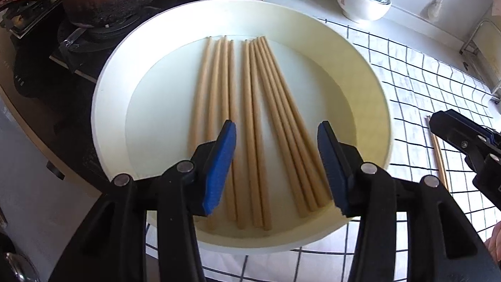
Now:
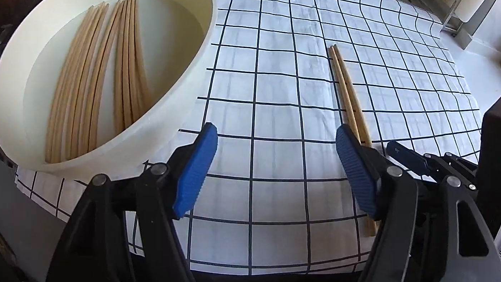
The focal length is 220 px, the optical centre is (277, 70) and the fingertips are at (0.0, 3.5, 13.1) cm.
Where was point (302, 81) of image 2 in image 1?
[409, 146]
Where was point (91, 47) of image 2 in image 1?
[231, 84]
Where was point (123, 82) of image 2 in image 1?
[289, 138]
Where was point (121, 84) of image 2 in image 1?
[286, 139]
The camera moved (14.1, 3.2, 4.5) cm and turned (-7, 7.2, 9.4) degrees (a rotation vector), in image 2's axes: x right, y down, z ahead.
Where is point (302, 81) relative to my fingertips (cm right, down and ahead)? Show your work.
In image 1: (409, 146)
Lens distortion: too large to triangulate
Depth by eye ≈ 25.0 cm
Right of the camera = (x − centre x) × depth ÷ focal length = (302 − 277) × 25.0 ÷ 220 = 2.8 cm
Down from the camera = (y − centre y) × depth ÷ focal length = (81 − 70) × 25.0 ÷ 220 = 1.2 cm
From the fingertips = (right, down, depth) − fingertips = (2.8, 1.2, 25.0) − (0.0, 3.5, 13.1) = (2.8, -2.3, 11.9) cm
Between the fingers? no
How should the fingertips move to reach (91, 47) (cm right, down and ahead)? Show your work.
In image 1: (231, 84)
Lens distortion: too large to triangulate
Depth by eye ≈ 19.0 cm
Right of the camera ≈ -22.0 cm
Down from the camera ≈ -2.7 cm
From the fingertips = (right, down, depth) − fingertips = (-22.0, -2.7, 19.0) − (0.0, 3.5, 13.1) = (-22.0, -6.2, 5.9) cm
Between the fingers? no
